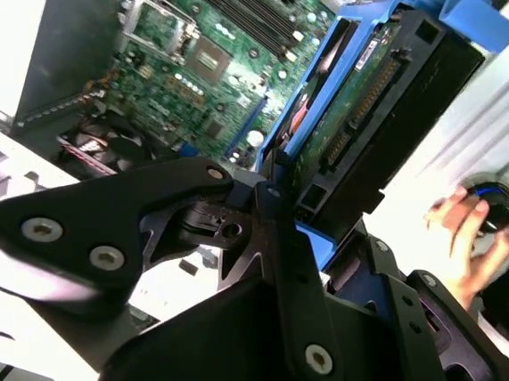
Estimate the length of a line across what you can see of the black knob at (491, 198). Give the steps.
Actual span ≈ 6.2 cm
Edges: (486, 181), (501, 230)
Span in the image = √((501 − 486)² + (230 − 181)²) = 51 px
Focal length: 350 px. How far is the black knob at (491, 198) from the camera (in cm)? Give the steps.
Distance from the camera = focal length × actual span ÷ span in the image = 350 × 6.2 ÷ 51 = 42.5 cm
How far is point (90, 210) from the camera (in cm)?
7.5
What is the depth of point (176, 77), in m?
0.408
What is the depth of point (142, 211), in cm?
8.3
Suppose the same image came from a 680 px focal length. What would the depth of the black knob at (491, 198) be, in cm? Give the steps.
Distance from the camera = focal length × actual span ÷ span in the image = 680 × 6.2 ÷ 51 = 82.7 cm
